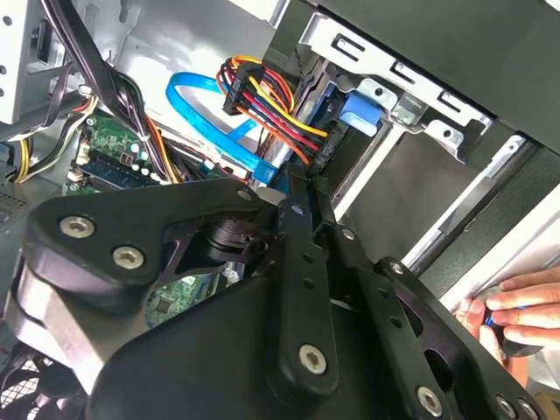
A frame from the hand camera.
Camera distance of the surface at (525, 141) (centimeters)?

The camera is 14.0 cm from the surface at (525, 141).

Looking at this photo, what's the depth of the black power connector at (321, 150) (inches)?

I'd estimate 6.0 in.

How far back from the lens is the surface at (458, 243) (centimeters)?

15.8 cm, roughly.

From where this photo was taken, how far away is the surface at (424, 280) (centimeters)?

About 16.8 cm from the camera.

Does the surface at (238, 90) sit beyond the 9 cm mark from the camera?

Yep

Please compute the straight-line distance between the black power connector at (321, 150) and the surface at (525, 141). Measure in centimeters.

8.3 cm or so.

